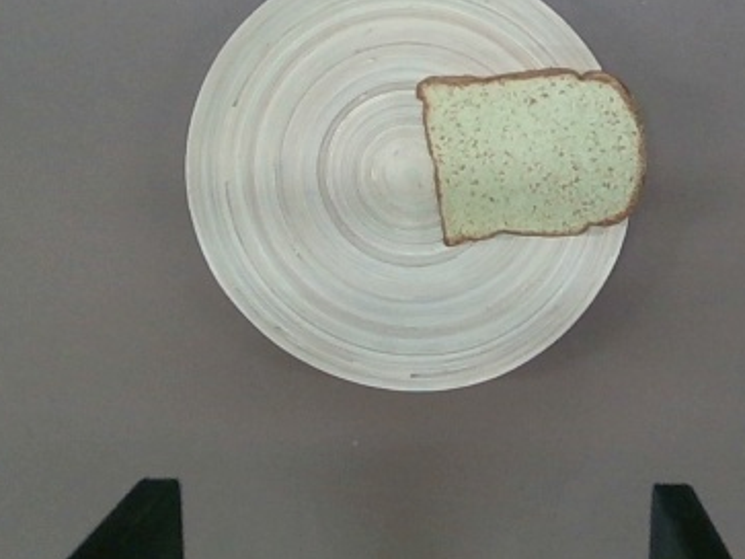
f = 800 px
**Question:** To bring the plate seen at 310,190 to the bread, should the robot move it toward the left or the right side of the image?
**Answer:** right

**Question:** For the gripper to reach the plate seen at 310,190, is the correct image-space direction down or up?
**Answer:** up

